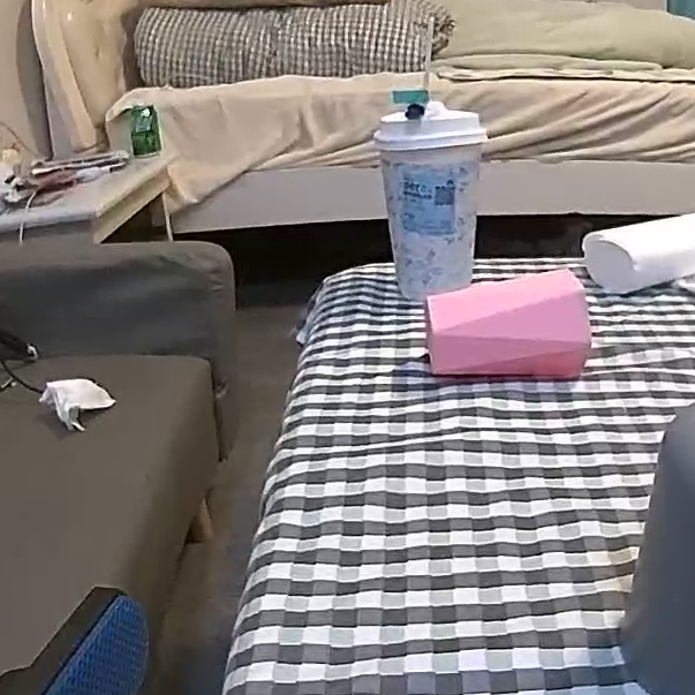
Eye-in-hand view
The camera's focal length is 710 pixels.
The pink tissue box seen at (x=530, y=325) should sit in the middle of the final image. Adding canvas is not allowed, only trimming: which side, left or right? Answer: left
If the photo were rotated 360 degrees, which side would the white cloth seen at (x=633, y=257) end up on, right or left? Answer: right
